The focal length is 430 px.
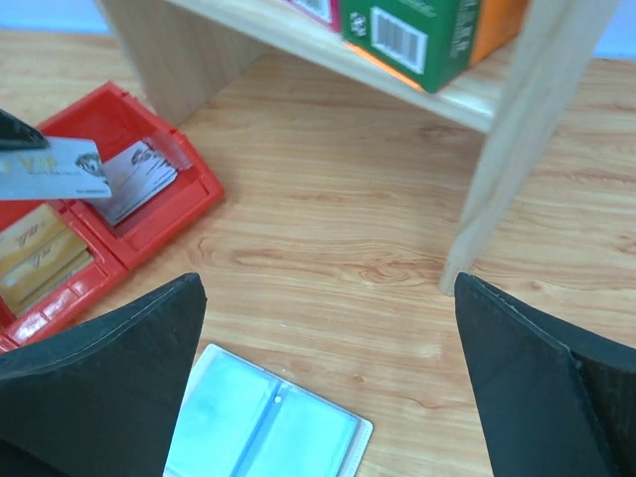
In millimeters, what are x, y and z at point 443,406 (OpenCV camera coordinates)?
(102, 136, 341)

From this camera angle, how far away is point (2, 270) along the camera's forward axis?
439 mm

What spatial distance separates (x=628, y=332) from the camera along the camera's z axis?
35.4cm

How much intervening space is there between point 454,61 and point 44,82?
627mm

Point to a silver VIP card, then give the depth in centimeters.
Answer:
(42, 169), 32.4 centimeters

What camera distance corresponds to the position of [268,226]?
44.8 centimetres

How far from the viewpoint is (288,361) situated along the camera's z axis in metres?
0.373

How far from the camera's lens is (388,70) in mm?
232

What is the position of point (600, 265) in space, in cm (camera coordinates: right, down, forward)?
(26.4, 2.5, 38.7)

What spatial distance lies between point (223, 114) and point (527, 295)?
0.407 meters

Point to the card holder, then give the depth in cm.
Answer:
(266, 430), 33.9 cm

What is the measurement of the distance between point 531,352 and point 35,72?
0.758m

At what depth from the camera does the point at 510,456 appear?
0.340 feet

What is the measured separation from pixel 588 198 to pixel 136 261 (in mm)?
453

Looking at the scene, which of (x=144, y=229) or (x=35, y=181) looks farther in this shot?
(x=144, y=229)

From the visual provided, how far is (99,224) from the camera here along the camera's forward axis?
0.388m

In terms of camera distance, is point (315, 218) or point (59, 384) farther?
point (315, 218)

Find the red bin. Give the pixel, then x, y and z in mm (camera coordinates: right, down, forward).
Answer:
(161, 227), at (-152, -11, 417)

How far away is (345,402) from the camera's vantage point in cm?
35.1

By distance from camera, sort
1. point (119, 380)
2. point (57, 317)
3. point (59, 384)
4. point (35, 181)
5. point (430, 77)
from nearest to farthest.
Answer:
1. point (59, 384)
2. point (119, 380)
3. point (430, 77)
4. point (35, 181)
5. point (57, 317)
